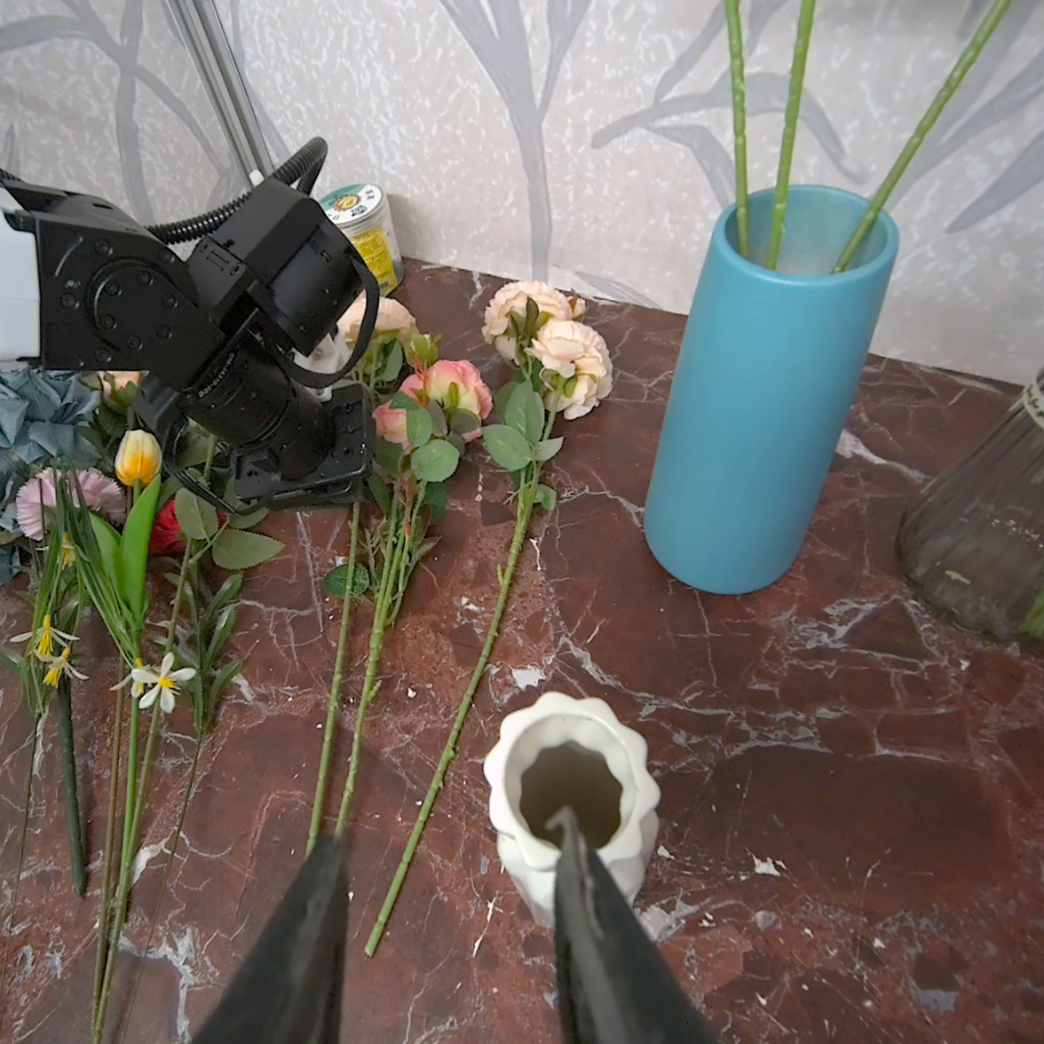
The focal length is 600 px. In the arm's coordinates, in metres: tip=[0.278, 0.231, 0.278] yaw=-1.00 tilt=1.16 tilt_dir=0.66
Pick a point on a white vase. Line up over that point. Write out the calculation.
White vase: pixel (612, 794)
Spot straight below the gripper: (556, 988)
Error right in the picture ≈ 0.033 m
Error up in the picture ≈ 0.040 m
Picture right, in the arm's axes = (cos(yaw), sin(yaw)) = (cos(-1.00), sin(-1.00)) = (0.540, -0.841)
Picture up, in the arm's axes = (-sin(yaw), cos(yaw)) = (0.841, 0.540)
Move = error right × picture right + error up × picture up = 0.033 × (0.540, -0.841) + 0.040 × (0.841, 0.540) = (0.051, -0.006) m
Goal = tip + move = (0.278, 0.231) + (0.051, -0.006) = (0.329, 0.225) m
Distance to move = √(0.051² + (-0.006)²) = 0.051 m
Already lined up (within 0.02 m)? 0.051 ≥ 0.02, so no
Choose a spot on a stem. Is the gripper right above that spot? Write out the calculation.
Stem: pixel (902, 162)
Spot straight below the gripper: (556, 988)
Error right in the picture ≈ 0.179 m
Error up in the picture ≈ 0.237 m
Picture right, in the arm's axes = (cos(yaw), sin(yaw)) = (cos(-1.00), sin(-1.00)) = (0.540, -0.841)
Picture up, in the arm's axes = (-sin(yaw), cos(yaw)) = (0.841, 0.540)
Move = error right × picture right + error up × picture up = 0.179 × (0.540, -0.841) + 0.237 × (0.841, 0.540) = (0.296, -0.023) m
Goal = tip + move = (0.278, 0.231) + (0.296, -0.023) = (0.574, 0.208) m
Distance to move = √(0.296² + (-0.023)²) = 0.297 m
Lined up (within 0.02 m)? 0.297 ≥ 0.02, so no
